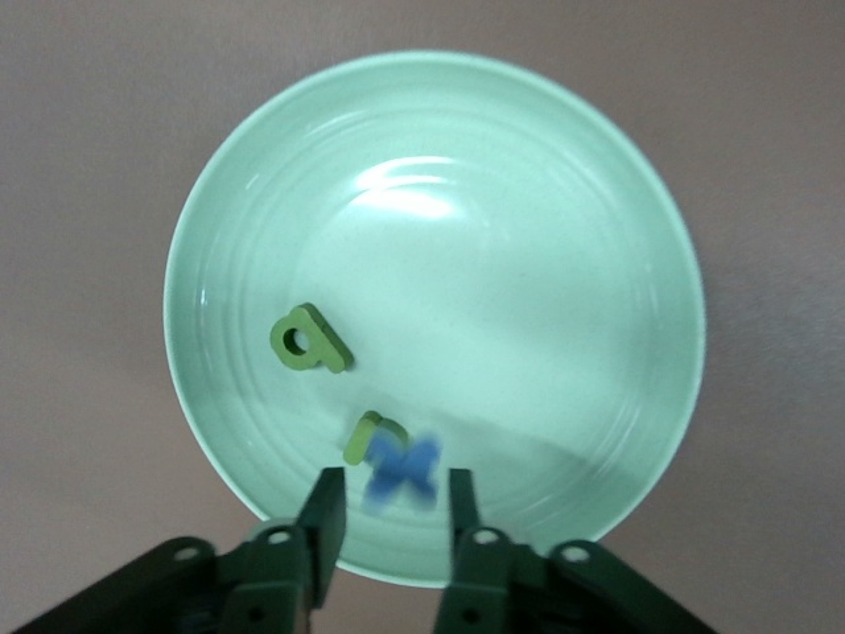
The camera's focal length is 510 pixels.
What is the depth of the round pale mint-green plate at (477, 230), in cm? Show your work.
Physical span ~ 19.6 cm
Opposite edges: (177, 388), (687, 236)
Span in the image = sqrt((687 - 177)**2 + (388 - 236)**2) = 532 px
Depth = focal length * physical span / span in the image = 510 * 19.6 / 532 = 18.8 cm
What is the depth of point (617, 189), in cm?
17.3
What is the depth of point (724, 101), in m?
0.18
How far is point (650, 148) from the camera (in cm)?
18.7
